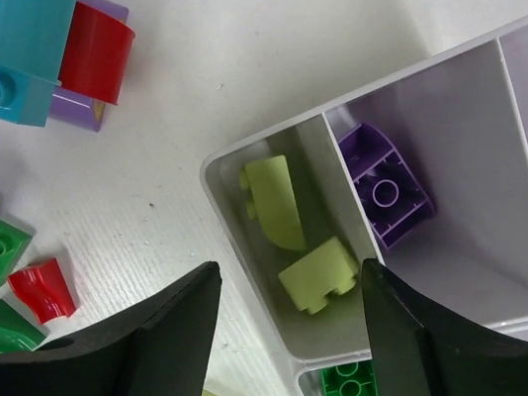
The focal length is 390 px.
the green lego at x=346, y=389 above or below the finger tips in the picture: below
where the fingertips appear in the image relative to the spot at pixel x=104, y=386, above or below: above
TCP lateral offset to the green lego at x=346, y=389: right 1.2 inches
